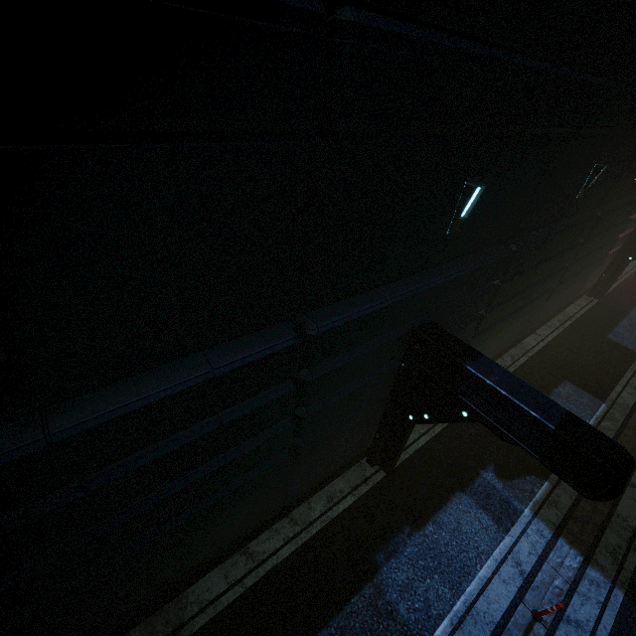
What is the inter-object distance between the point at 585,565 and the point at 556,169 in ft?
30.5

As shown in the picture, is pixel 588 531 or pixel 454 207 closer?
pixel 454 207

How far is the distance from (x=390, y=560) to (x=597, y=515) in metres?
6.03

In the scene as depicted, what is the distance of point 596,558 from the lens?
7785 millimetres

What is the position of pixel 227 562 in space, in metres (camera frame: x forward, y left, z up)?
(6.99, 2.00, -5.39)

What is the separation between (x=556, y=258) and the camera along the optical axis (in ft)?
32.8

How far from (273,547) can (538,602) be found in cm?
592

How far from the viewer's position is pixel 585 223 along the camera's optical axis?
388 inches

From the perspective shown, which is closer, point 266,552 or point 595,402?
point 266,552

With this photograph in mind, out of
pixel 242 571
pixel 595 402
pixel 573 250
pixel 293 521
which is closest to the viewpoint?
pixel 242 571

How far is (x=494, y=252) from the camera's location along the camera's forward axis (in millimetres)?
7059

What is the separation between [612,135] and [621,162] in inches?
95.8

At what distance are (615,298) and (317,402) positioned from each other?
21.9 meters

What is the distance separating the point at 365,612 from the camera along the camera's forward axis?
6562 mm

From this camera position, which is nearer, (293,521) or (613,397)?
(293,521)

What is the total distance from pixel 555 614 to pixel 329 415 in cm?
666

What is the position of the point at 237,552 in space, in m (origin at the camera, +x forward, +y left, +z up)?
(7.16, 1.82, -5.27)

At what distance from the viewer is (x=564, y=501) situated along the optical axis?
8828mm

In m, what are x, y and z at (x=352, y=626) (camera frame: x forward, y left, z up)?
(6.38, -0.69, -6.19)

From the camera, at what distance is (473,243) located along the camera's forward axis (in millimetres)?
6336

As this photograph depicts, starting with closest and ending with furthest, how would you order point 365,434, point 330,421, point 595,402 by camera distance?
point 330,421
point 365,434
point 595,402

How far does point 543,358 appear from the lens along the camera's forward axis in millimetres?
13656

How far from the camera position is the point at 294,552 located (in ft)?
23.9
